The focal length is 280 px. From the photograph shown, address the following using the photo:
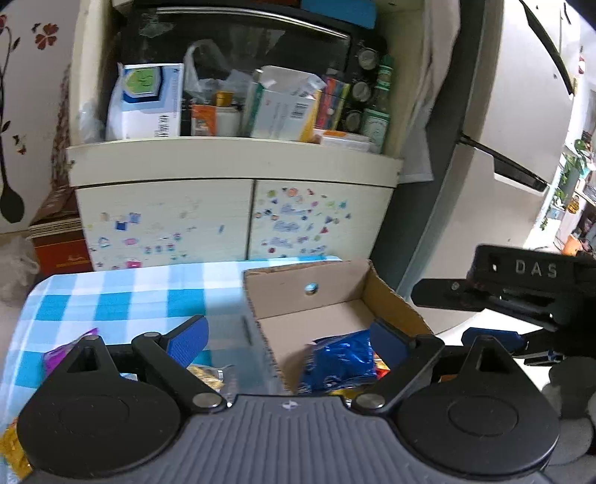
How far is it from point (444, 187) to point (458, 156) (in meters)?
0.07

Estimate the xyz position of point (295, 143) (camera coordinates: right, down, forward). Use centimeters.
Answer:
(0.9, -15.9, 36.9)

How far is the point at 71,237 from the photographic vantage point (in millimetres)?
469

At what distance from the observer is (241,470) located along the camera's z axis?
0.127ft

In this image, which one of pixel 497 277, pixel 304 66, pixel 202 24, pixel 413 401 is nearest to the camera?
pixel 413 401

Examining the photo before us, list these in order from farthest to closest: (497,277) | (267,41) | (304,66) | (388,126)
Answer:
(388,126) → (304,66) → (267,41) → (497,277)

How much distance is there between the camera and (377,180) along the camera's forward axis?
1.489ft

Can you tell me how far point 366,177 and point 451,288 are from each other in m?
0.34

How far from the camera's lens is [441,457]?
0.121ft

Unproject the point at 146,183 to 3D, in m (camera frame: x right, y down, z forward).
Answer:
(-0.191, -0.097, 0.326)

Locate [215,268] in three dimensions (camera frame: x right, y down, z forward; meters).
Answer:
(-0.117, 0.019, 0.427)

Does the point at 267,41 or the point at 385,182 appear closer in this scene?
the point at 267,41

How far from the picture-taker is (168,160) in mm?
320

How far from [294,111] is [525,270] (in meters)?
0.33

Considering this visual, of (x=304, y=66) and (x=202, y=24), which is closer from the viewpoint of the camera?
(x=202, y=24)

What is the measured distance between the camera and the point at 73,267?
0.50 meters

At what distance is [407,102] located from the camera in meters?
0.40

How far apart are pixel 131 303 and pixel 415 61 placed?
1.944 feet

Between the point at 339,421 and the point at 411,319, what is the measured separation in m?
0.31

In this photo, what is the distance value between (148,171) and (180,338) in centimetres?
29.3

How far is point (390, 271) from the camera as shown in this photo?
2.012 ft

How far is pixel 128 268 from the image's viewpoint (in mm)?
386

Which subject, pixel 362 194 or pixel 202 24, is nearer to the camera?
pixel 202 24
